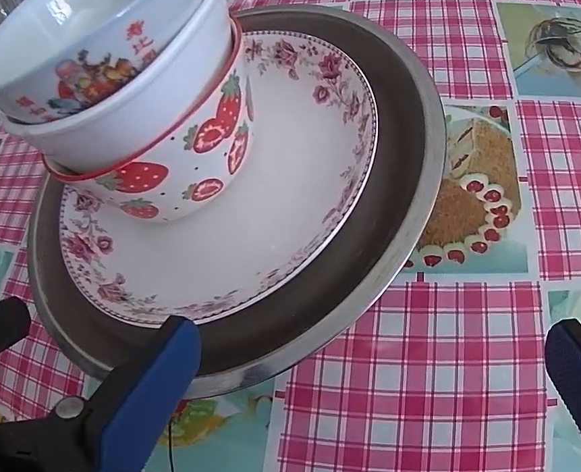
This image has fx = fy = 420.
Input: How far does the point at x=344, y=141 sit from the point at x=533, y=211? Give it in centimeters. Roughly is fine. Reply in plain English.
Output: Straight-line distance, the point at x=533, y=211 to the point at x=344, y=141: 11 cm.
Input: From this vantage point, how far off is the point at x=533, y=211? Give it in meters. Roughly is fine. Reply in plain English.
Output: The estimated depth of the point at x=533, y=211 from the camera is 0.19 m.
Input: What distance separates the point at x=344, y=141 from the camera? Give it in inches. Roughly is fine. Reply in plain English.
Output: The distance between the lens and the point at x=344, y=141 is 8 in.
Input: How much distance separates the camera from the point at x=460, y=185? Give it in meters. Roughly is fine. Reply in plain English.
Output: From the lens, the point at x=460, y=185 is about 0.21 m away.
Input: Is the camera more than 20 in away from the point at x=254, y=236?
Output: no
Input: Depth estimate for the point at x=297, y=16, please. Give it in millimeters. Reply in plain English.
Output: The distance between the lens and the point at x=297, y=16 is 230 mm.
